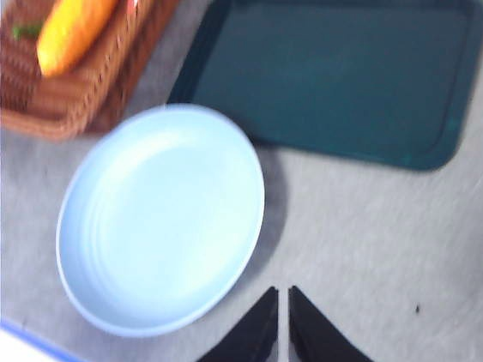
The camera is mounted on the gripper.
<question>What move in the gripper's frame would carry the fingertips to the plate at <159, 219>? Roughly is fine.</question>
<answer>left 0.11 metres, then down 0.07 metres, then forward 0.22 metres</answer>
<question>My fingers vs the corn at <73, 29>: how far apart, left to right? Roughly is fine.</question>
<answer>left 0.21 metres</answer>
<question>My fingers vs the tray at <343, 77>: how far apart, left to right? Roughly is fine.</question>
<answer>right 0.05 metres</answer>
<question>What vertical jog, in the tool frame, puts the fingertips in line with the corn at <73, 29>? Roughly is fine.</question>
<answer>up 0.10 metres</answer>
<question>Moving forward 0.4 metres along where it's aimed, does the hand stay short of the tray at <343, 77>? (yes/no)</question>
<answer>no</answer>
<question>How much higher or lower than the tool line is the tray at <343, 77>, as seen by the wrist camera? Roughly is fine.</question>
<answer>up 0.05 metres</answer>
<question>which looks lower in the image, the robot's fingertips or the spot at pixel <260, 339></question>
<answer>the spot at pixel <260, 339></answer>
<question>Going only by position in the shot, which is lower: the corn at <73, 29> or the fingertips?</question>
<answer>the fingertips</answer>
